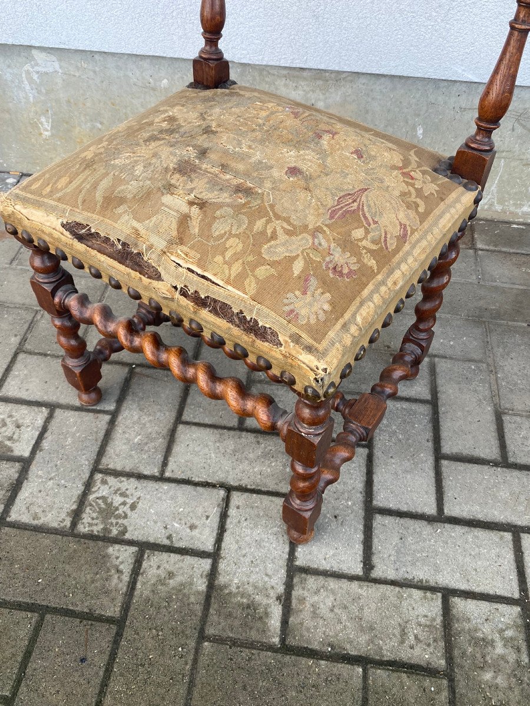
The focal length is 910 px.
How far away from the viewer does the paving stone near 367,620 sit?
118.7 cm
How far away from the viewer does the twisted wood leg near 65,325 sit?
131.1 cm
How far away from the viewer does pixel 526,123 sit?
165.6 cm
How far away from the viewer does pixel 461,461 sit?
135.7 cm
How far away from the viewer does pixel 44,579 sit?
121.6 cm
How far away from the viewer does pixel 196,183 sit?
110.4 cm
